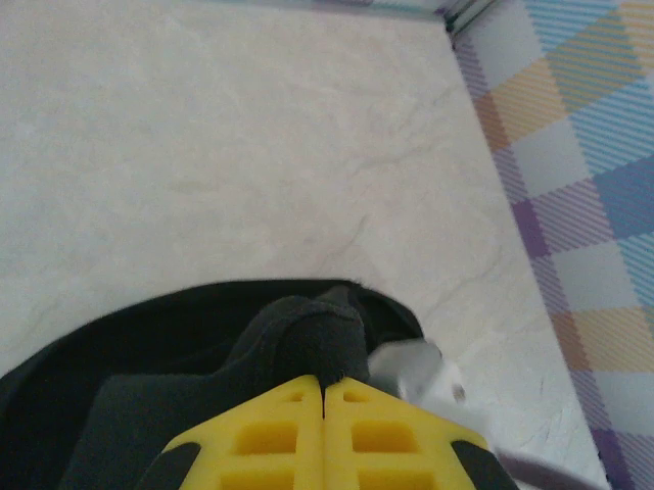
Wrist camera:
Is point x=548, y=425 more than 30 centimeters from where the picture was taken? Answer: Yes.
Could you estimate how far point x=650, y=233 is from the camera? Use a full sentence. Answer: From the lens, point x=650, y=233 is about 47.9 centimeters away.
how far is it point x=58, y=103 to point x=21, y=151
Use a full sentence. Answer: The actual distance between point x=58, y=103 and point x=21, y=151 is close to 4.8 centimeters.
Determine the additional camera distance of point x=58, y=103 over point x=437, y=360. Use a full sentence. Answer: Taking point x=437, y=360 as the reference, point x=58, y=103 is farther away by 15.5 centimeters.
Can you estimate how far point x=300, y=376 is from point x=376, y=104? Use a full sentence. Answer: In the real scene, point x=376, y=104 and point x=300, y=376 are separated by 43.0 centimeters, point to point.
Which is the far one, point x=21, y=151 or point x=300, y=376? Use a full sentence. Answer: Between point x=300, y=376 and point x=21, y=151, the one that lies farther from the camera is point x=21, y=151.
